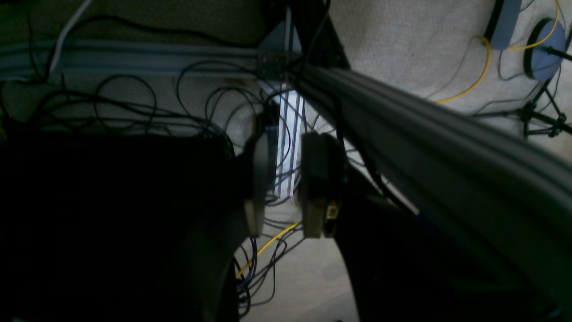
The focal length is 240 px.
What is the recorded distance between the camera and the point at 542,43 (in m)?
0.744

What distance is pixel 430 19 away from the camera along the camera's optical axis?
627 mm

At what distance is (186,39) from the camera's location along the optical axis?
49.9cm

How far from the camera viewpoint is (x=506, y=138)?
15.9 centimetres

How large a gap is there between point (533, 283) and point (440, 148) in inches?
3.43

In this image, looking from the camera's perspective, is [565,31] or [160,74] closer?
[160,74]

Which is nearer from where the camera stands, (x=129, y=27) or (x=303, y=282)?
(x=129, y=27)

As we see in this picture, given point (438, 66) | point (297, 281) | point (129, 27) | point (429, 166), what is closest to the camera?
point (429, 166)

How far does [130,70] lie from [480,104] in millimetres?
986

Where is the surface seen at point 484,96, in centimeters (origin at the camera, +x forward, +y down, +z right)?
(77.0, -21.4, 61.9)

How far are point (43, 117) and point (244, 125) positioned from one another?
0.431 meters

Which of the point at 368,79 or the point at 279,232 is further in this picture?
the point at 279,232

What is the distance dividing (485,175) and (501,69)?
0.854 metres

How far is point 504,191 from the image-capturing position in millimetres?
131

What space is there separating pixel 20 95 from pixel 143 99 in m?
0.235

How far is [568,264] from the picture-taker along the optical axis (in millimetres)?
107

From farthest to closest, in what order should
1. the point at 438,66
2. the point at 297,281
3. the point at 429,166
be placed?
the point at 297,281
the point at 438,66
the point at 429,166

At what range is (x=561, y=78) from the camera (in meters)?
0.834

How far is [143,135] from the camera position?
58.1cm

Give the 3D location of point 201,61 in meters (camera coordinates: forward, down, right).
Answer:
(0.510, -0.215, -0.189)

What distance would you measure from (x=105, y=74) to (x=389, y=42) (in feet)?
2.216

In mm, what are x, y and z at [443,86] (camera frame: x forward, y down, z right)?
(726, -232, 459)

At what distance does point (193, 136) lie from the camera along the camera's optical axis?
0.612 meters
